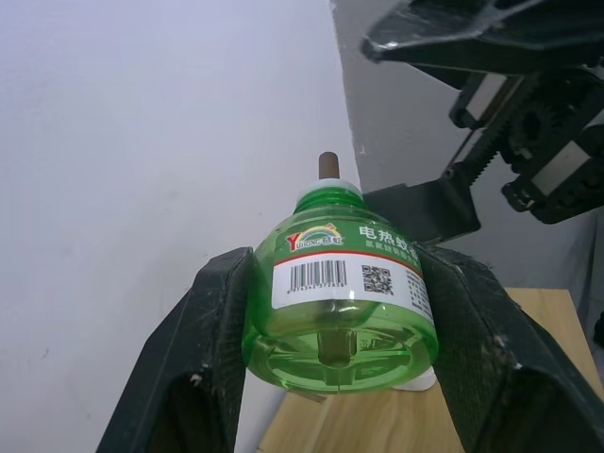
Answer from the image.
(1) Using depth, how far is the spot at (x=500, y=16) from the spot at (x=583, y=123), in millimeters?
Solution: about 50 mm
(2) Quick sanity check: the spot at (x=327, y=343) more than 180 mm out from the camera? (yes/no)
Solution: no
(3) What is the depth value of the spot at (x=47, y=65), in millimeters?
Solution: about 217 mm
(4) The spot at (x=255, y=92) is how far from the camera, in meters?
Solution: about 0.408 m
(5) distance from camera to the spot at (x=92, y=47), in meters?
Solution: about 0.243 m
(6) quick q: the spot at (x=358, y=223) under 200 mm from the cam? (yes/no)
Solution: yes
